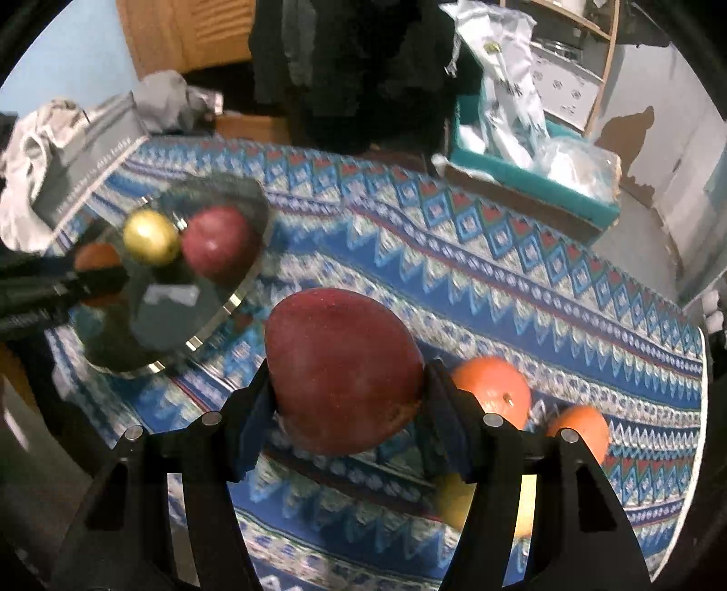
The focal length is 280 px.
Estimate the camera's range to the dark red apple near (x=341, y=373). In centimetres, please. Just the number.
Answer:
9.2
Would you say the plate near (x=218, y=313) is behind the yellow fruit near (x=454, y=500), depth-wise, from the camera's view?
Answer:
Yes
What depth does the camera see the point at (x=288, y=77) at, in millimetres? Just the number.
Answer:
475
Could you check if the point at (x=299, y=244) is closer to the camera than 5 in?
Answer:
No
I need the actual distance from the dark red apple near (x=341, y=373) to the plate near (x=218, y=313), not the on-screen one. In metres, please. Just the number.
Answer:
0.123
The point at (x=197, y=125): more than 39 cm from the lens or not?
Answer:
Yes
